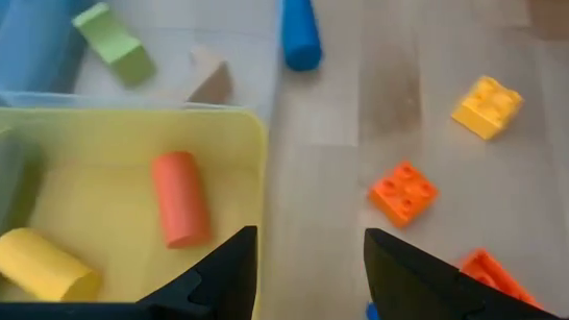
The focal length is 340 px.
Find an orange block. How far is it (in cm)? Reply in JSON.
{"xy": [401, 193], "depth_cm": 21.9}
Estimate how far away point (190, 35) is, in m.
0.294
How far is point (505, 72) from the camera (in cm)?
26.7
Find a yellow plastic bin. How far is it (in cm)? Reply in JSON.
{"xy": [94, 214], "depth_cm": 24.5}
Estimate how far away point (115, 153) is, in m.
0.242
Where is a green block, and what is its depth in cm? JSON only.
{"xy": [119, 49], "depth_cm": 26.0}
